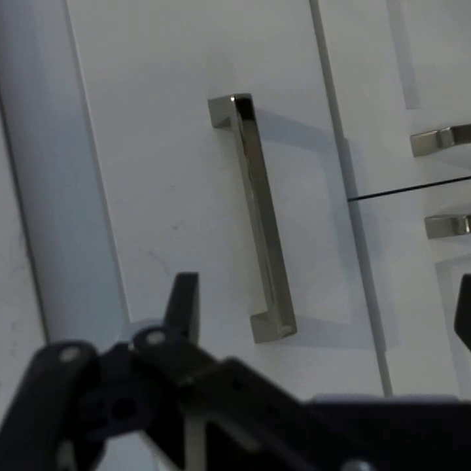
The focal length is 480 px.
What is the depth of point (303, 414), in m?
0.083
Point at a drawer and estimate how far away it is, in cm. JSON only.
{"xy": [458, 64], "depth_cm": 37.1}
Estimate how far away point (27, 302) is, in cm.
23.3
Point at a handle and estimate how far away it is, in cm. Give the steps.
Location: (272, 322)
Edges: (228, 94), (276, 338)
Size in the image = sqrt((276 - 228)^2 + (338 - 94)^2) = 249 px
Physical size ≈ 13.9 cm
Depth = focal length * physical size / size in the image = 480 * 13.9 / 249 = 26.8 cm
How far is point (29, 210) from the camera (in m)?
0.264
